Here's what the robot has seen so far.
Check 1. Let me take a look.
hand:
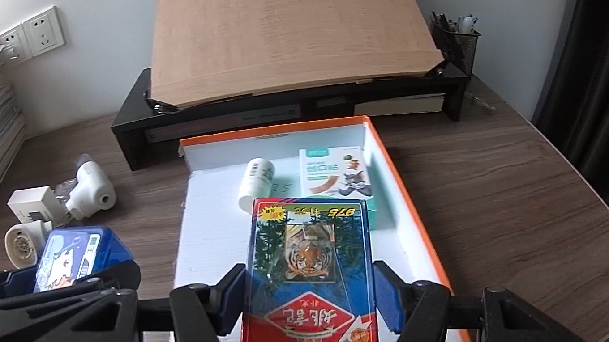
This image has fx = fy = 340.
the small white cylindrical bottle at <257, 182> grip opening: 1.3 inches
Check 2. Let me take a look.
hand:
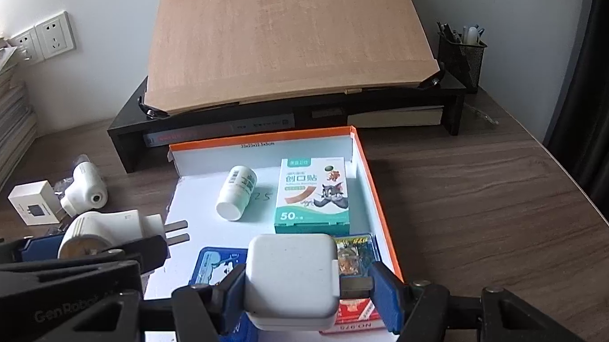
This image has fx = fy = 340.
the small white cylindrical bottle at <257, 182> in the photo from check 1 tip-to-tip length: 2.4 inches
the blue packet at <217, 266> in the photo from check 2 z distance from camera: 10.4 inches
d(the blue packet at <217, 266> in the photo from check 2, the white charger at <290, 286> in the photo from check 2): 6.3 inches
